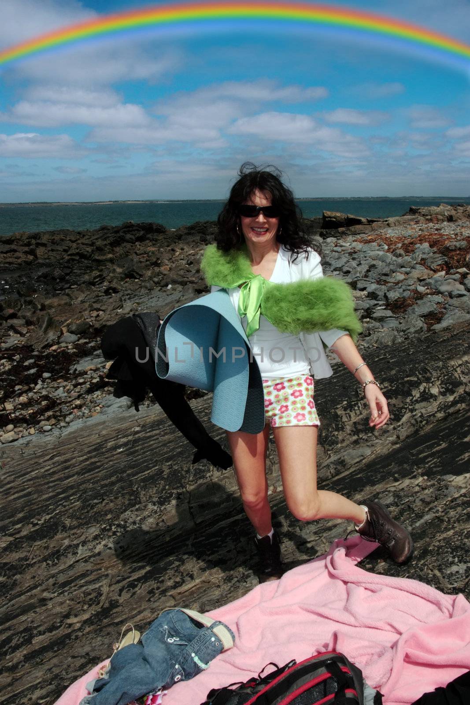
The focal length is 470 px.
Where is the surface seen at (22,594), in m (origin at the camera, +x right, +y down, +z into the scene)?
(-1.40, 1.59, 3.07)

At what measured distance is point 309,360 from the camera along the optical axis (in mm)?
2705

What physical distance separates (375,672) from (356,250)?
48.7 ft

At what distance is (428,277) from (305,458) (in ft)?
26.2

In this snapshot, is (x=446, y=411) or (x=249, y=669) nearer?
(x=249, y=669)

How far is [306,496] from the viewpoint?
2.45 metres

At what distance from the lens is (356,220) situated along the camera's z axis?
28281 millimetres

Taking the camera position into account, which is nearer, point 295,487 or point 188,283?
point 295,487

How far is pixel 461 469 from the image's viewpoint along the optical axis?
363 centimetres

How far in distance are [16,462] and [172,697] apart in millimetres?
3283

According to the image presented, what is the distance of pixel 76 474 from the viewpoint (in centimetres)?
409

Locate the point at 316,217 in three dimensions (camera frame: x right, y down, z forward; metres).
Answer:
(6.30, -10.41, 36.16)

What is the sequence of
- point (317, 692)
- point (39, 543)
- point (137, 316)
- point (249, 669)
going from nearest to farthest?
point (317, 692) < point (249, 669) < point (137, 316) < point (39, 543)

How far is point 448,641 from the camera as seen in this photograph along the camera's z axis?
2.14 meters

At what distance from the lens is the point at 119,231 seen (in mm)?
32531

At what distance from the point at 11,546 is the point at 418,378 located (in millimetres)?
3704

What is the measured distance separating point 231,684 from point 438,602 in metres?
1.11

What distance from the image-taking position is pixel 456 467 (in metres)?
3.67

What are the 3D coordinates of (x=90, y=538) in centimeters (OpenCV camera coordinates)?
(-105, 134, 338)

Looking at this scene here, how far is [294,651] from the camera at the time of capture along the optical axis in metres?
2.35

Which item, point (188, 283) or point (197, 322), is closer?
point (197, 322)

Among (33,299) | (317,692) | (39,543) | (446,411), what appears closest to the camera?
(317,692)

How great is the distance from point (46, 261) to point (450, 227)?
1937 cm
